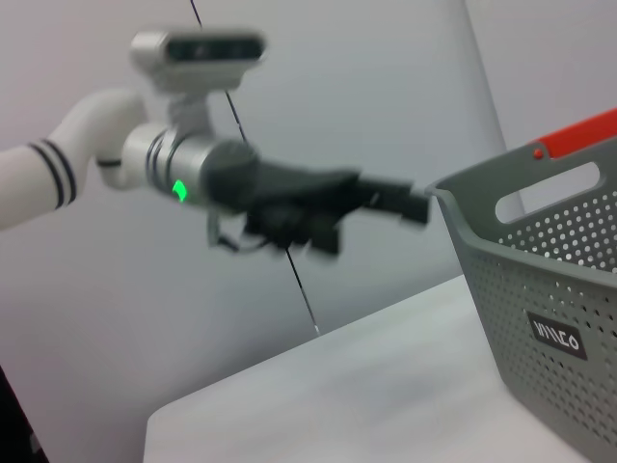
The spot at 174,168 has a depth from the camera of 45.9cm.
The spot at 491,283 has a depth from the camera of 43.9cm.
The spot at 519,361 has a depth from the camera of 45.1cm.
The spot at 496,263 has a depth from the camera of 41.1cm.
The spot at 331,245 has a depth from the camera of 43.2cm.
